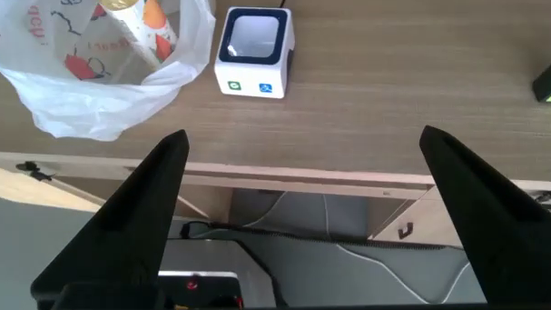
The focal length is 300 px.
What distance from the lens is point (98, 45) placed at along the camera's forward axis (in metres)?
0.477

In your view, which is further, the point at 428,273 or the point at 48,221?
the point at 48,221

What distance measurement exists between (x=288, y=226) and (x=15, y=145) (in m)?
0.798

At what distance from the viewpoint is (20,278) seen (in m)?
1.108

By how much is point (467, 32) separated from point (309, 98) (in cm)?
27.1

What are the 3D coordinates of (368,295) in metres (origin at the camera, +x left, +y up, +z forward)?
(-0.298, -0.453, 0.946)

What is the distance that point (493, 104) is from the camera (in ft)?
1.297

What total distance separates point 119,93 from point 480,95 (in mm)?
462

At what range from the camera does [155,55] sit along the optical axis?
17.20 inches

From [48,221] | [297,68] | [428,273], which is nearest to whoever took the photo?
[297,68]

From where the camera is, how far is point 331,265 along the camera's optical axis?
0.995 meters

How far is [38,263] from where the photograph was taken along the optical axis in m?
1.127

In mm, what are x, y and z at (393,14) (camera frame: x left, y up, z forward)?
(-194, 232, 482)

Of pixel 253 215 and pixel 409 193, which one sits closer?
pixel 409 193

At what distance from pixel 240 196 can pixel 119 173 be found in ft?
2.023

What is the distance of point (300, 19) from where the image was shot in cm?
50.0

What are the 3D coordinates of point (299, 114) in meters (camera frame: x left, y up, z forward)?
(-0.034, 0.058, 0.419)

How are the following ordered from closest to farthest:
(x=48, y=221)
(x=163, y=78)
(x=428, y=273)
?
(x=163, y=78) < (x=428, y=273) < (x=48, y=221)

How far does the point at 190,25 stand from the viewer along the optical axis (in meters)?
0.440

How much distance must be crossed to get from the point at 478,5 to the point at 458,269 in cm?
82.6

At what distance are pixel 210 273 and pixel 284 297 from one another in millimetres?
292

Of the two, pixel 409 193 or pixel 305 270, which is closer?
pixel 409 193

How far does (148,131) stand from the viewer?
0.434m
